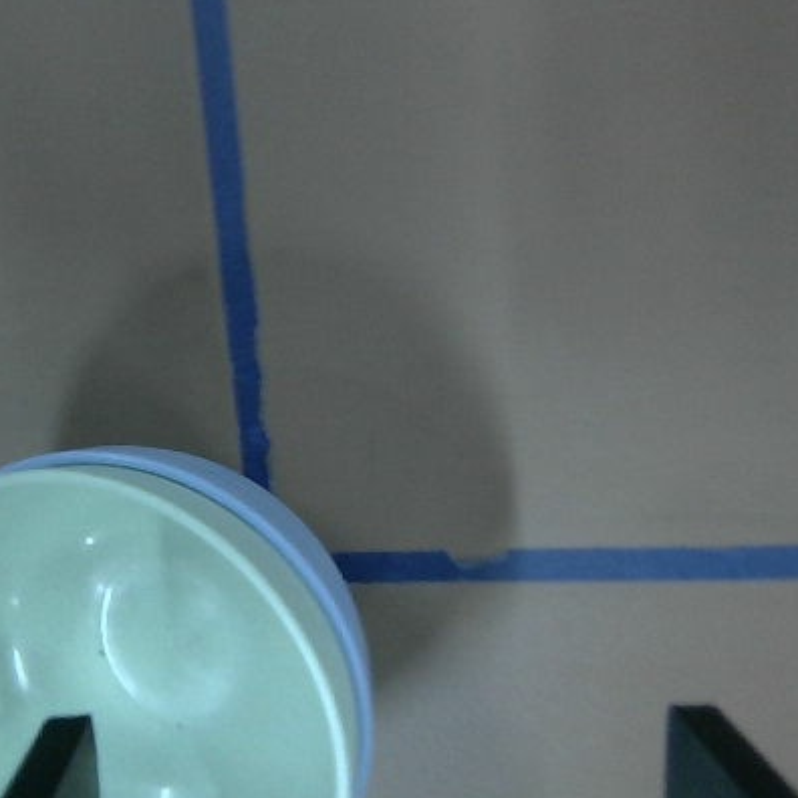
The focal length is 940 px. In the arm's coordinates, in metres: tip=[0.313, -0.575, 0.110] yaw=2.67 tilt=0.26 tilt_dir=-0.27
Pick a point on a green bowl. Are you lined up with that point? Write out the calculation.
Green bowl: at (97, 591)
Going straight down, the gripper lands at: (450, 539)
Offset right in the image ≈ -0.105 m
Offset up in the image ≈ -0.017 m
Image right, in the arm's axes = (cos(yaw), sin(yaw)) = (cos(2.67), sin(2.67)) = (-0.891, 0.454)
Image up, in the arm's axes = (-sin(yaw), cos(yaw)) = (-0.454, -0.891)
Move = offset right · image right + offset up · image up = -0.105 · (-0.891, 0.454) + (-0.017) · (-0.454, -0.891) = (0.101, -0.033) m
Target = tip + move = (0.313, -0.575) + (0.101, -0.033) = (0.414, -0.608) m
Distance to move = √(0.101² + (-0.033)²) = 0.106 m
Lined up (within 0.02 m)? 0.106 ≥ 0.02, so no
